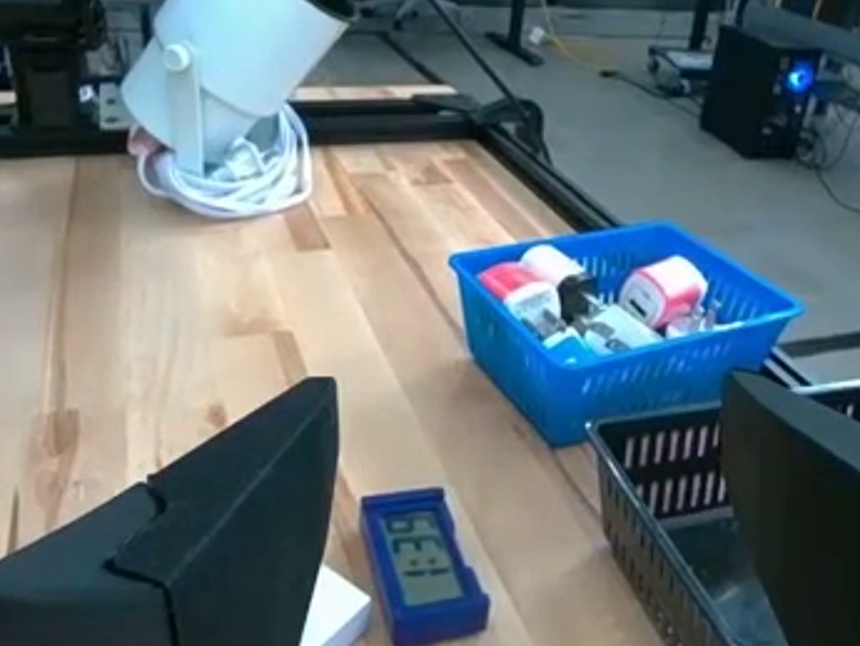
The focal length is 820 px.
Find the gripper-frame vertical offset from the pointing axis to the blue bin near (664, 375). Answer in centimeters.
down: 11.7

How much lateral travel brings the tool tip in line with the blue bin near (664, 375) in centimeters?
right: 8.0

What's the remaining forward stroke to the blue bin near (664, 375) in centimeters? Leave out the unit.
24.7

